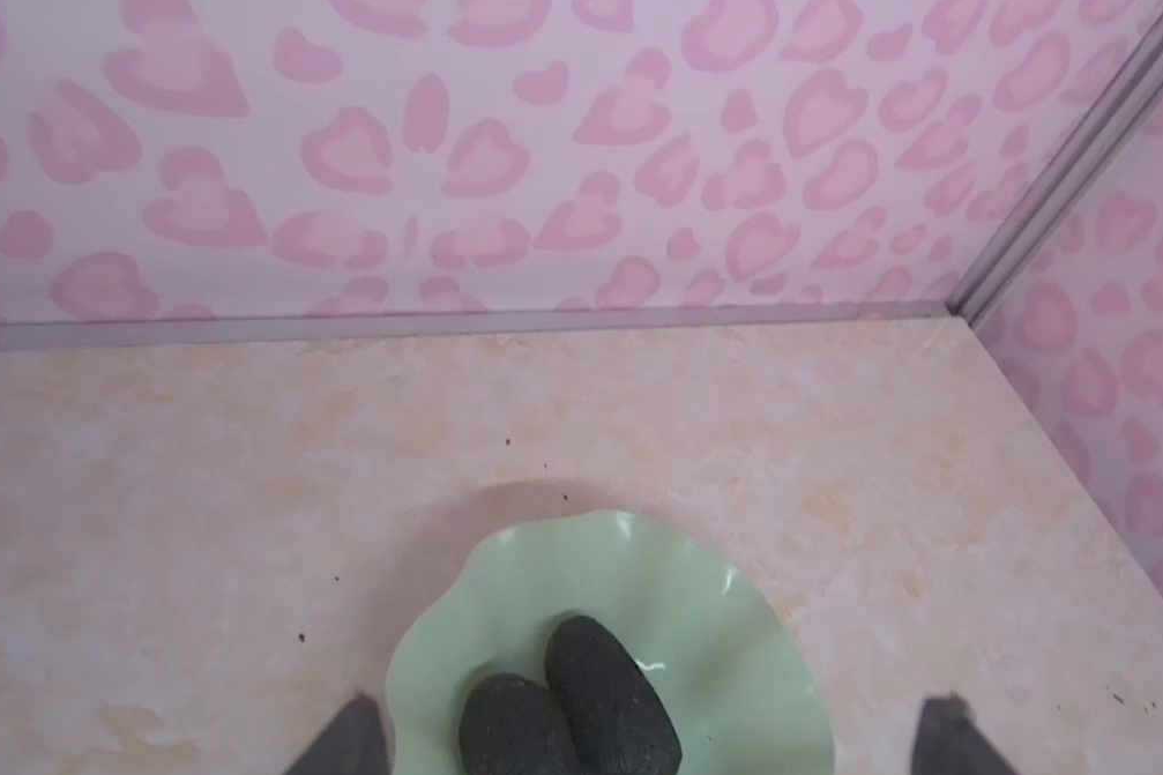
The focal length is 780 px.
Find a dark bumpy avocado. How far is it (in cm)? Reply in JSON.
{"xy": [598, 684], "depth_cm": 40.0}
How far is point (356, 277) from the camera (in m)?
0.575
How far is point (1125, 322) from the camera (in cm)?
72.9
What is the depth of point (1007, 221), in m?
0.798
